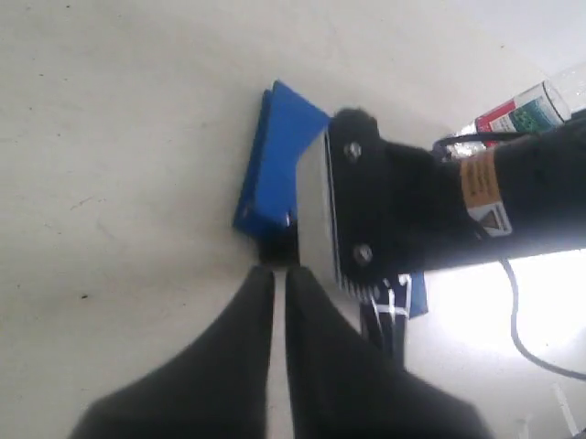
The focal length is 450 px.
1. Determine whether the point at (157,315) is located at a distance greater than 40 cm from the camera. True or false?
False
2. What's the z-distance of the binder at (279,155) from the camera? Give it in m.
0.331
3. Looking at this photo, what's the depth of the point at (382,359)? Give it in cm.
7.4
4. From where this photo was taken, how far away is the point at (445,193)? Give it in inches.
7.4
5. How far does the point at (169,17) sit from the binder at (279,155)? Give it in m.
0.142
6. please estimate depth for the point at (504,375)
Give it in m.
0.442
